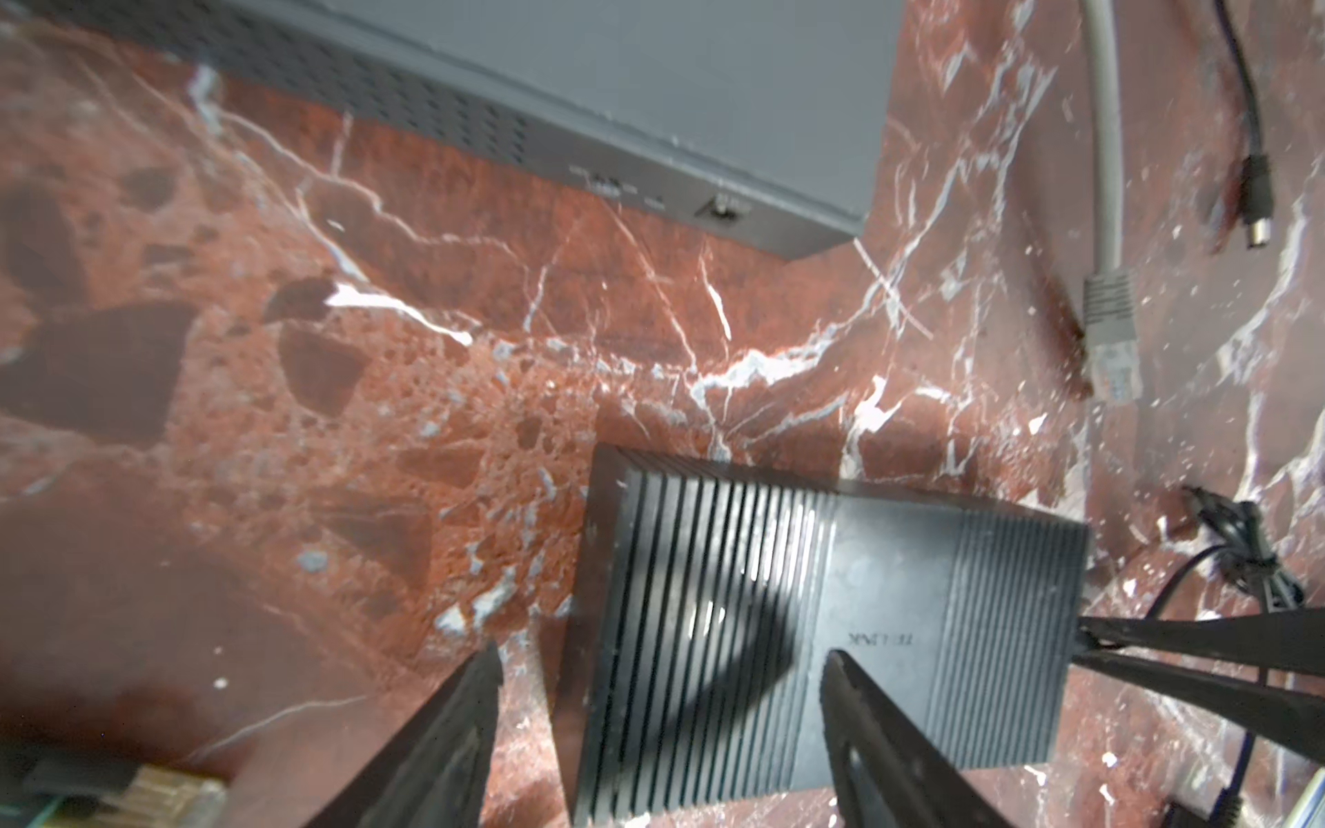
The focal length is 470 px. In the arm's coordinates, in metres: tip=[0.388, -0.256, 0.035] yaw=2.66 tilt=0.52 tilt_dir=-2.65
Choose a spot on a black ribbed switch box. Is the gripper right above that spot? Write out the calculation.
Black ribbed switch box: pixel (742, 570)
Going straight down, the gripper lands at: (655, 681)
Gap right in the image ≈ 0.019 m
Gap up in the image ≈ 0.020 m
Image right, in the arm's axes = (cos(yaw), sin(yaw)) = (cos(2.66), sin(2.66)) = (-0.886, 0.463)
Image up, in the arm's axes = (-sin(yaw), cos(yaw)) = (-0.463, -0.886)
Move = gap right × image right + gap up × image up = 0.019 × (-0.886, 0.463) + 0.020 × (-0.463, -0.886) = (-0.026, -0.009) m
New position = tip + move = (0.388, -0.256) + (-0.026, -0.009) = (0.362, -0.265) m
Length of the move = √((-0.026)² + (-0.009)²) = 0.028 m
Lined up (within 0.02 m)? 0.028 ≥ 0.02, so no
